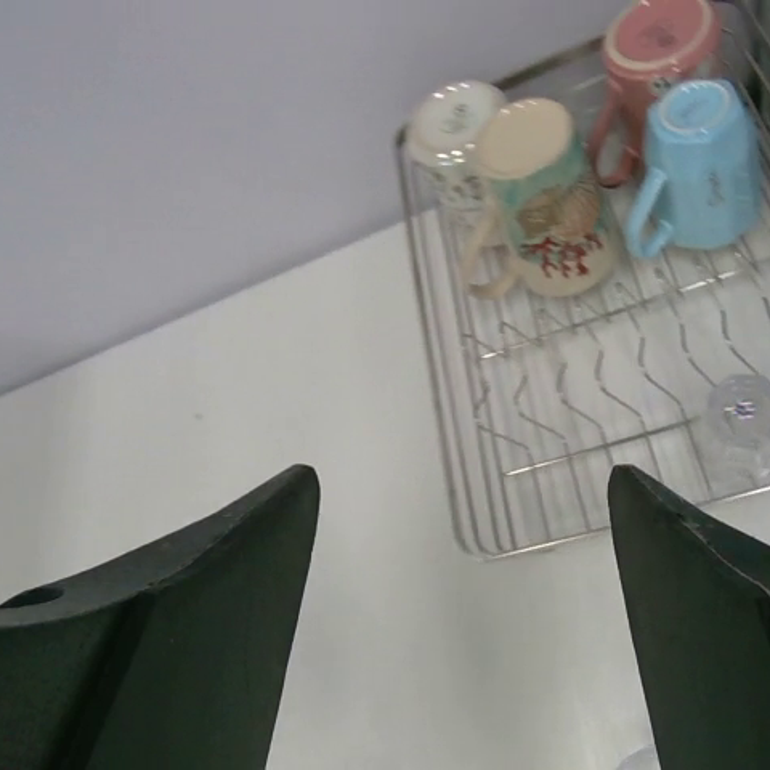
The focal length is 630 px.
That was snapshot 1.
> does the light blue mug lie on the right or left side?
Right
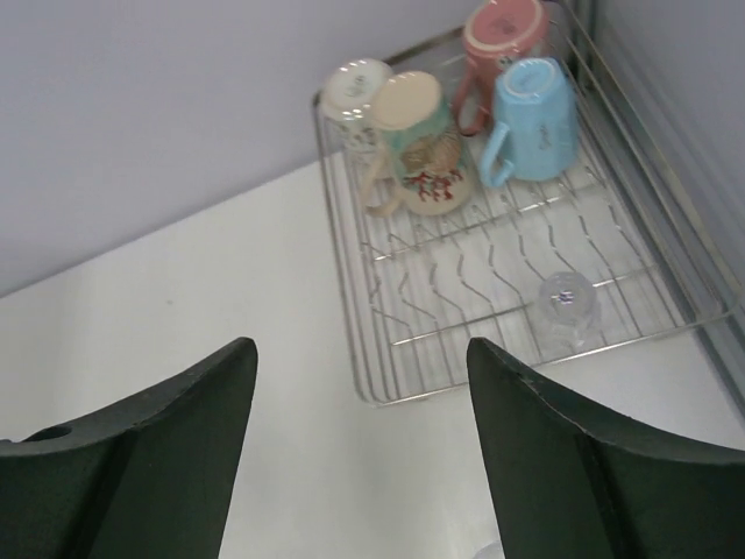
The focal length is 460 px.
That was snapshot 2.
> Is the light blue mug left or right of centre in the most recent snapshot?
Right
